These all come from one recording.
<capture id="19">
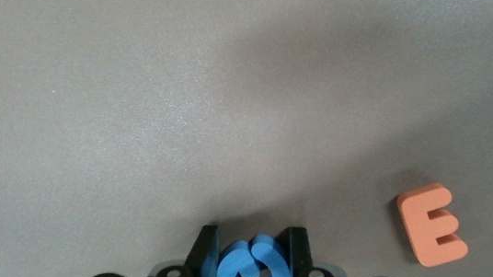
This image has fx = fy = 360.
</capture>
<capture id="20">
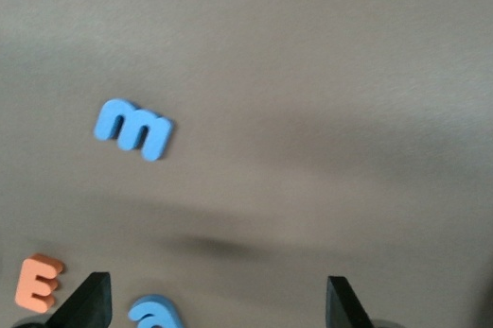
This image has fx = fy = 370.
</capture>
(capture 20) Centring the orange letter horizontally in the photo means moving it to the right.
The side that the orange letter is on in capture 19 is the right.
